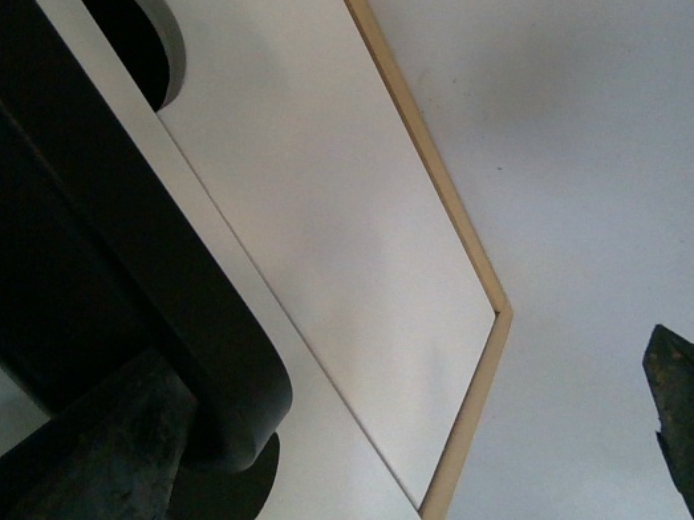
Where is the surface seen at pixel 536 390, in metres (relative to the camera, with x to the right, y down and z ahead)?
(0.104, 0.072, 0.287)

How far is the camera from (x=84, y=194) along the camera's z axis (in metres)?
0.070

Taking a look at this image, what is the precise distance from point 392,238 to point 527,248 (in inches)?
3.29

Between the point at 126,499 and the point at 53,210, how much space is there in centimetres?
4.3

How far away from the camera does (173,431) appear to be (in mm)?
90

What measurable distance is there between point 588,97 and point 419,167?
0.069 m

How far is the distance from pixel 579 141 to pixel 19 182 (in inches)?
7.49

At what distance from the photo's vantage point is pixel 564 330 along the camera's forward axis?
0.257m

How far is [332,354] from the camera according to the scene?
0.153 m

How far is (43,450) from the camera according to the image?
0.229 feet

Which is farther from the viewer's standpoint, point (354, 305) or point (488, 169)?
point (488, 169)

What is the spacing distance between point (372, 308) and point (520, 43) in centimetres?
11.3

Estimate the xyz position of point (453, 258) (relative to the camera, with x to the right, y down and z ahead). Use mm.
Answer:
(46, -1, 226)

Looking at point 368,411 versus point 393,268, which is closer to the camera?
point 368,411

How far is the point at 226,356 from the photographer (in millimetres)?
82

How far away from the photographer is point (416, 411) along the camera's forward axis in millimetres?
181

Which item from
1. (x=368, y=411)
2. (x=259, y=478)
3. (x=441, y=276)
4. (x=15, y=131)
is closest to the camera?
(x=15, y=131)

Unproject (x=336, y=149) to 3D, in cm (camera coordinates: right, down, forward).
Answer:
(-0.3, -3.6, 17.2)

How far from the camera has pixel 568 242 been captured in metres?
0.229

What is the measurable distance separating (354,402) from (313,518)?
0.034 meters

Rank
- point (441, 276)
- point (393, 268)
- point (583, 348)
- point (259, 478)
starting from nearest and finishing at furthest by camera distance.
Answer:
point (259, 478) → point (393, 268) → point (441, 276) → point (583, 348)

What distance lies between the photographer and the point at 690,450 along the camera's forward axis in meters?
0.085
